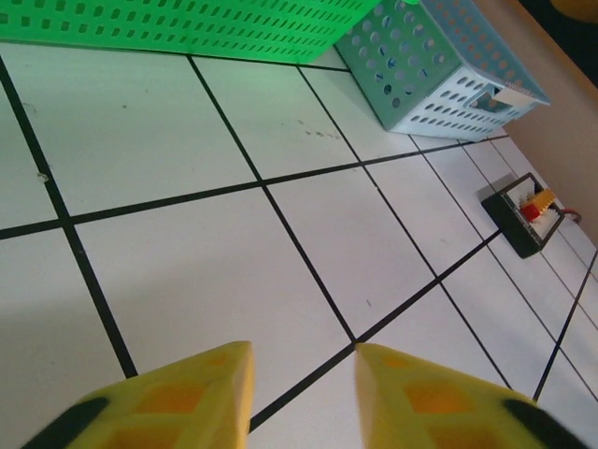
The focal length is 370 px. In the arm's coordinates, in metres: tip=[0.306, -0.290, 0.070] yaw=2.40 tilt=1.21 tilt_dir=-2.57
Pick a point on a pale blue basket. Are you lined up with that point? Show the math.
Pale blue basket: at (434, 70)
Where the gripper would land, going straight down: (208, 407)
Gap right in the picture ≈ 0.115 m
Gap up in the picture ≈ 0.237 m
Picture right, in the arm's axes = (cos(yaw), sin(yaw)) = (cos(2.40), sin(2.40)) = (-0.737, 0.675)
Picture up, in the arm's axes = (-sin(yaw), cos(yaw)) = (-0.675, -0.737)
Move = gap right * picture right + gap up * picture up = 0.115 * (-0.737, 0.675) + 0.237 * (-0.675, -0.737) = (-0.245, -0.097) m
Goal = tip + move = (0.306, -0.290) + (-0.245, -0.097) = (0.061, -0.387) m
Distance to move = sqrt((-0.245)^2 + (-0.097)^2) = 0.264 m
Lined up (within 0.02 m)? 0.264 >= 0.02, so no
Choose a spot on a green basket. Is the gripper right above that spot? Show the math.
Green basket: at (264, 30)
Where the gripper would land, going straight down: (208, 407)
Gap right in the picture ≈ -0.014 m (as if seen from straight overhead; perspective puts the point's pixel right of the landing spot)
Gap up in the picture ≈ 0.205 m
Picture right, in the arm's axes = (cos(yaw), sin(yaw)) = (cos(2.40), sin(2.40)) = (-0.737, 0.675)
Picture up, in the arm's axes = (-sin(yaw), cos(yaw)) = (-0.675, -0.737)
Move = gap right * picture right + gap up * picture up = -0.014 * (-0.737, 0.675) + 0.205 * (-0.675, -0.737) = (-0.128, -0.161) m
Goal = tip + move = (0.306, -0.290) + (-0.128, -0.161) = (0.178, -0.451) m
Distance to move = sqrt((-0.128)^2 + (-0.161)^2) = 0.206 m
Lined up (within 0.02 m)? 0.206 >= 0.02, so no
